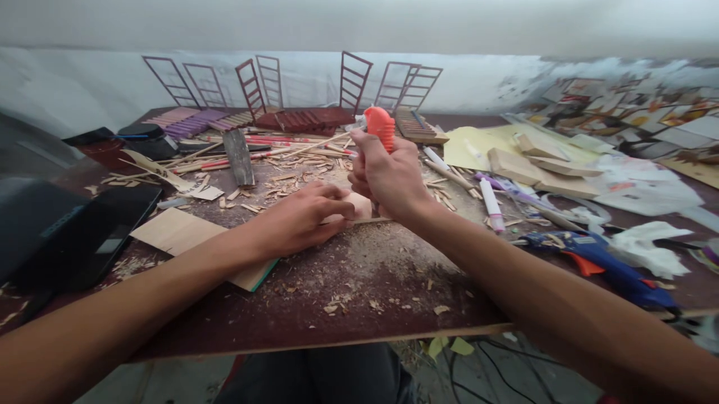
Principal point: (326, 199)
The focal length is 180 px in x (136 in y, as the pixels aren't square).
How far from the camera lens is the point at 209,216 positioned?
0.24m

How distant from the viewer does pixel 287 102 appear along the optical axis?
19.66 inches

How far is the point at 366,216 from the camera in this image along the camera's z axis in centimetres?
24.3

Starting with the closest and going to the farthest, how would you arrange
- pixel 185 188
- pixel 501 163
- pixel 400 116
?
pixel 185 188, pixel 501 163, pixel 400 116

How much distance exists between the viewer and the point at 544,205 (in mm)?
288

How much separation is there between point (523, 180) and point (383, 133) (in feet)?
1.07

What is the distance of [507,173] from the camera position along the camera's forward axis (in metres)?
0.32

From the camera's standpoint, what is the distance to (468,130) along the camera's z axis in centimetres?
42.3

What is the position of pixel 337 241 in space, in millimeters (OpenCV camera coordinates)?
(14, 70, 231)

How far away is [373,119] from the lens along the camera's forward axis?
0.18m

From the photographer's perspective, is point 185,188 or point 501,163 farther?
point 501,163

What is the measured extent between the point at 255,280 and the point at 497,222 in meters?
0.33

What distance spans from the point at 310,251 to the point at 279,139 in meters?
0.30

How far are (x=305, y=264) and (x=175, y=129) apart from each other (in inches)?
16.69

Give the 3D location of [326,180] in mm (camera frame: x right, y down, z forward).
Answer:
(0, -45, 309)

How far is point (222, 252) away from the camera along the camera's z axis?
0.485ft

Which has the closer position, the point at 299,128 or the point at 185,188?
the point at 185,188

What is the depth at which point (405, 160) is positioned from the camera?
0.17 meters

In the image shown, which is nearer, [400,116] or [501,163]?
[501,163]

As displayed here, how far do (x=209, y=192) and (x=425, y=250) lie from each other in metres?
0.32

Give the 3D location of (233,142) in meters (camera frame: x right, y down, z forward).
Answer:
(-0.163, -0.135, 0.317)

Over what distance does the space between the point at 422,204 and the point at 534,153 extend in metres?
0.42

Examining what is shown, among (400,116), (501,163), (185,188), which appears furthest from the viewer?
(400,116)
